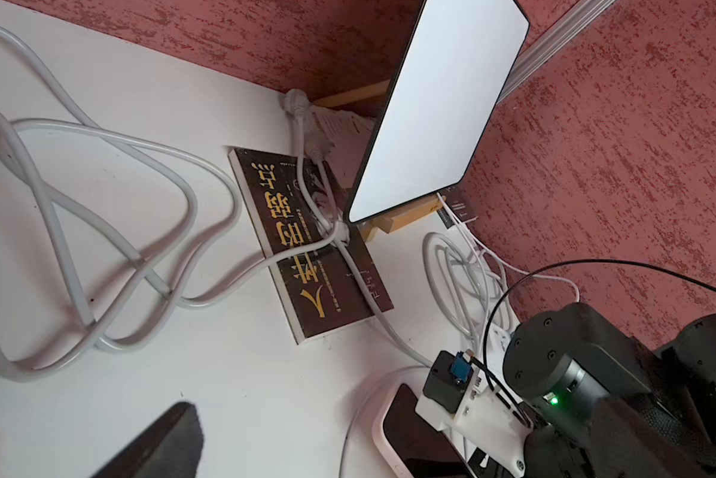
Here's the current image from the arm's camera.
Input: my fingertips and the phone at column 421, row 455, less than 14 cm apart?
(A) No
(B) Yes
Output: (A)
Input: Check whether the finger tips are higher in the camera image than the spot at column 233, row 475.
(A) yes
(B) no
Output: (A)
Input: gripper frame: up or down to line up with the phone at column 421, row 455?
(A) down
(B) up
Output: (A)
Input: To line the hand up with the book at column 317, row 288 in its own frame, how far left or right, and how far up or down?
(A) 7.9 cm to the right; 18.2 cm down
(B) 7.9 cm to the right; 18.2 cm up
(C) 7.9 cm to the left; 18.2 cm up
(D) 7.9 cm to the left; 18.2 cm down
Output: (D)
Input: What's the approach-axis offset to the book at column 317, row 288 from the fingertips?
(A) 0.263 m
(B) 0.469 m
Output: (A)
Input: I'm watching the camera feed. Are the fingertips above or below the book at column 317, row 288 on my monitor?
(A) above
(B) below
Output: (B)
